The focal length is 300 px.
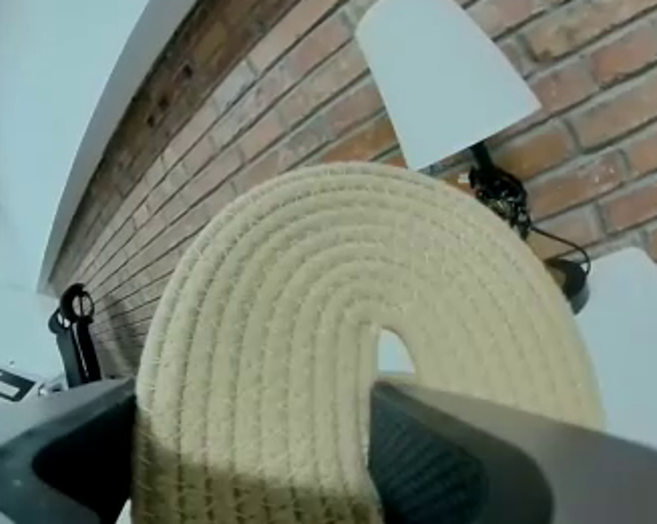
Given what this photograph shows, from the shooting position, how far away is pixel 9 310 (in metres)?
1.541

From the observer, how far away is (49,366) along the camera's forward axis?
5.448 feet

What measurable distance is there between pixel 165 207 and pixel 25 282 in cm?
225.5

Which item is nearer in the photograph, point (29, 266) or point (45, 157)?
point (45, 157)

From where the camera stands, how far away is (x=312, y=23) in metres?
0.416

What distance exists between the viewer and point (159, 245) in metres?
0.837

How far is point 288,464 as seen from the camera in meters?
0.081

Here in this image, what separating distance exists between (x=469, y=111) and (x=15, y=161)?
1.939 m

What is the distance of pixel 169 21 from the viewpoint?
16.85 inches

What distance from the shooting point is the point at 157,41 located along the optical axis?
461 millimetres

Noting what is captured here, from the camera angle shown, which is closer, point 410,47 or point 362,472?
point 362,472

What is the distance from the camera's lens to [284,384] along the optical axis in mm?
90

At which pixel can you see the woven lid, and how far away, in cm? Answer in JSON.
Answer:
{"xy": [366, 318], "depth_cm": 10.6}

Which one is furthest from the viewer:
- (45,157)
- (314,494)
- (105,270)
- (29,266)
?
(29,266)

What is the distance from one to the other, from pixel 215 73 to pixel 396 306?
62.8 cm

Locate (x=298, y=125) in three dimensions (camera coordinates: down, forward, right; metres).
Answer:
(-0.241, 0.503, -0.046)

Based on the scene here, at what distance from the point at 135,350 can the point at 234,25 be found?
4.796 ft

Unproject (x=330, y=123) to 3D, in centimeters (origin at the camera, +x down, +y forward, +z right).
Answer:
(-23.0, 48.0, 1.0)
